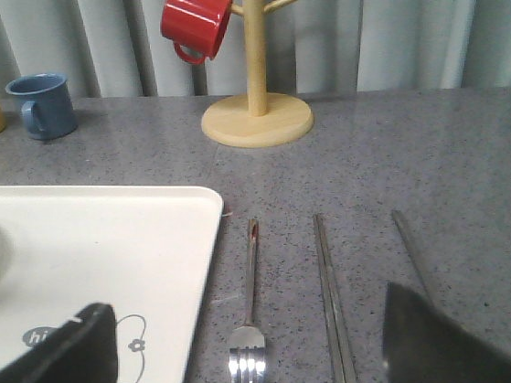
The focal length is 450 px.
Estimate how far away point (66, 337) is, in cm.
9.4
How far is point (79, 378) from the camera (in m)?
0.093
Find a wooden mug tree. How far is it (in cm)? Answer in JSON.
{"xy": [256, 119], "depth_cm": 58.1}
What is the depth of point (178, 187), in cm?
45.8
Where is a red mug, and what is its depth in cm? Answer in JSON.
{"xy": [195, 23], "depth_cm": 51.0}
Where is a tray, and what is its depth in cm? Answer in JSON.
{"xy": [130, 247], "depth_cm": 40.4}
